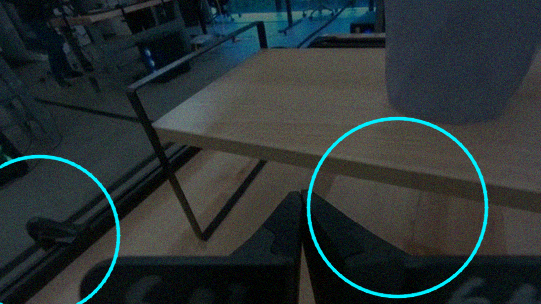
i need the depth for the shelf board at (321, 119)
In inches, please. 7.7
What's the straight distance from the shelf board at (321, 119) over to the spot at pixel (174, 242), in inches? 8.8
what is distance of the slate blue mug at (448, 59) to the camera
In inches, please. 5.7
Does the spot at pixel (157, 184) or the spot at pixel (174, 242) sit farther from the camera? spot at pixel (157, 184)
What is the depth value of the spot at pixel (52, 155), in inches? 89.8
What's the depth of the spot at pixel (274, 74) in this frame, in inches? 10.8
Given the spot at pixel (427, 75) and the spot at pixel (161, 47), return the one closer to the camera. spot at pixel (427, 75)
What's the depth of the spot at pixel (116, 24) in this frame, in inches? 125.9
